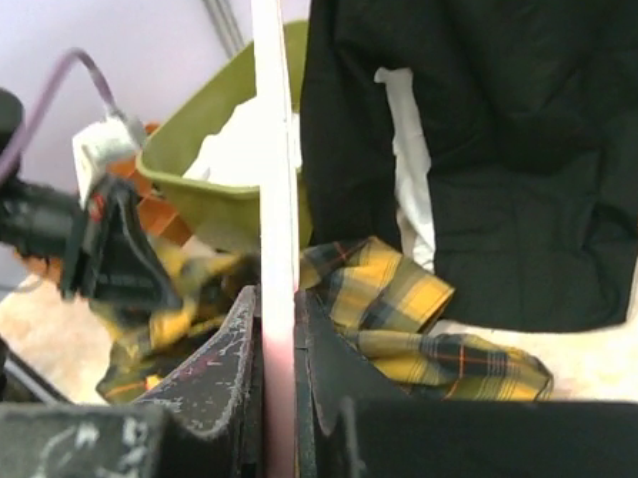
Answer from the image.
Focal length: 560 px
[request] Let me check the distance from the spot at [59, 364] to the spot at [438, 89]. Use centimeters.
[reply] 59.6 centimeters
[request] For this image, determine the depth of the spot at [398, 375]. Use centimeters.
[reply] 54.6 centimeters
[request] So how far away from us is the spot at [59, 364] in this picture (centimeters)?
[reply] 74.1 centimeters
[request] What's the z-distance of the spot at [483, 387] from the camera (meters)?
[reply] 0.512 meters
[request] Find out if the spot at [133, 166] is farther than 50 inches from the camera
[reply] no
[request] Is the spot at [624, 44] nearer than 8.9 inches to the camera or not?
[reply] no
